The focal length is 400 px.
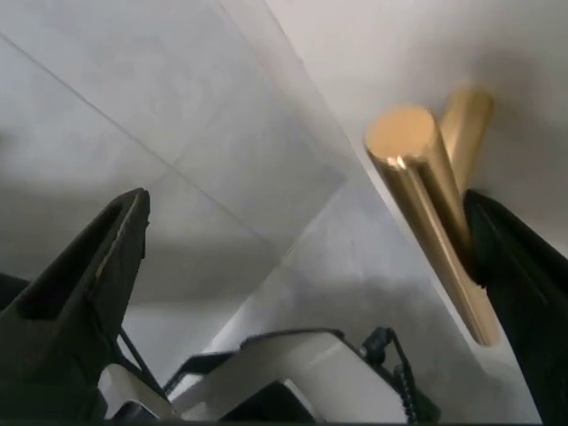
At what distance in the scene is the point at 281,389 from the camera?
0.79 metres

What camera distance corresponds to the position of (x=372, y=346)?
785 mm

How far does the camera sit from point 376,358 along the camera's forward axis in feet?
2.61

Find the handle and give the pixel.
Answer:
[434,207]

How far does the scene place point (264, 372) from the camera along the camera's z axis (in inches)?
31.70

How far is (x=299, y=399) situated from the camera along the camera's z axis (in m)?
0.79

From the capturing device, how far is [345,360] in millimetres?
785

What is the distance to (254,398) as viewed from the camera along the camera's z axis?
2.582 feet

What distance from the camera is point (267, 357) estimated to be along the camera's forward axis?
82.0cm
